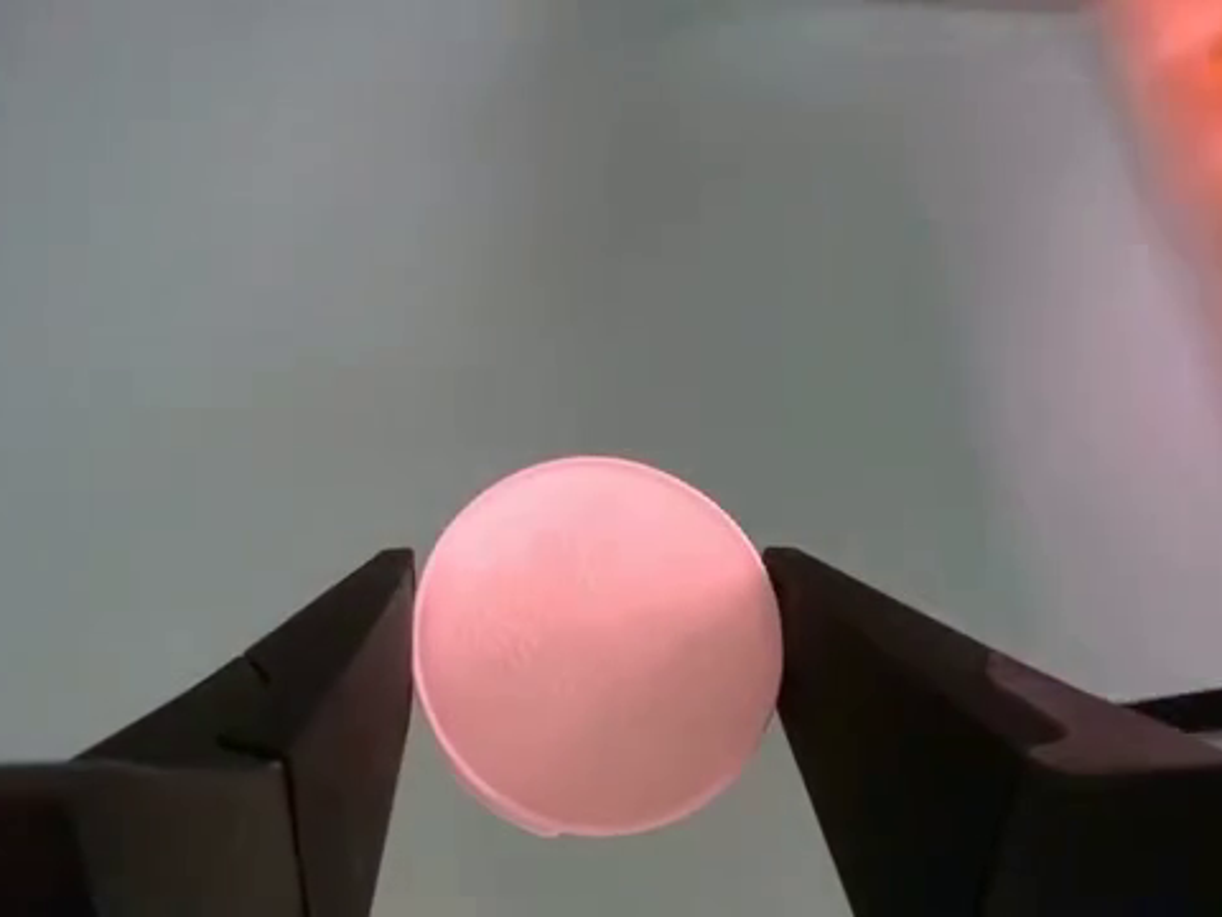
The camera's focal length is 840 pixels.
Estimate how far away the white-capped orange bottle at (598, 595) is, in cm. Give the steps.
Physical size ≈ 4.4 cm
Endpoints: (598, 457), (598, 834)
Size in pixels = 834 - 457 = 377 px
Depth = focal length * physical size / size in pixels = 840 * 4.4 / 377 = 9.8 cm
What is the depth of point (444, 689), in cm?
9.7
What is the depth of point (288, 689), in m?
0.07
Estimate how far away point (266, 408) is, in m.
0.32
